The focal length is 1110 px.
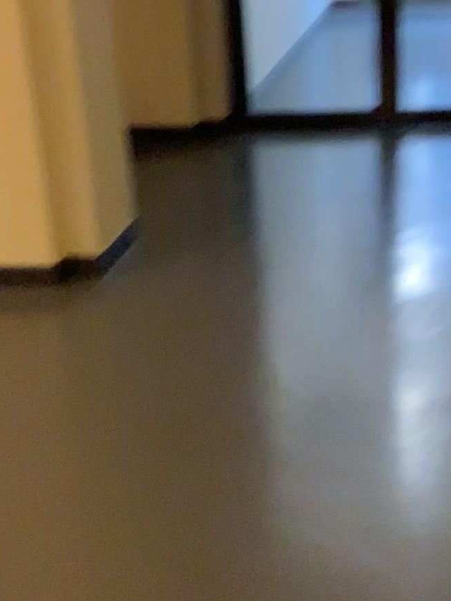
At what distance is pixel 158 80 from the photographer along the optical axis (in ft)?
14.6

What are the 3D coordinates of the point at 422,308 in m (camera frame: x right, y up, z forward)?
(0.65, -0.03, 3.65)

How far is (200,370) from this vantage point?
134 inches

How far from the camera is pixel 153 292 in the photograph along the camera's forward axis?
4.03m

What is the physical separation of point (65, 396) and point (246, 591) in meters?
1.21

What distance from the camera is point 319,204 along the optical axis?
15.0ft

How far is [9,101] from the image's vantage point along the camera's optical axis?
417 cm

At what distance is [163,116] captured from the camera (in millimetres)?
4495

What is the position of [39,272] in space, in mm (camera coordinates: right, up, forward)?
(-710, 110, 4295)

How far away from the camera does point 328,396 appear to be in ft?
10.4

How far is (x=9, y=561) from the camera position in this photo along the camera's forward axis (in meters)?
2.52

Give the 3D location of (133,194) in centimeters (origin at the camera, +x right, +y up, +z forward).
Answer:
(-40, 46, 483)

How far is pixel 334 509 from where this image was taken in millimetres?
2575
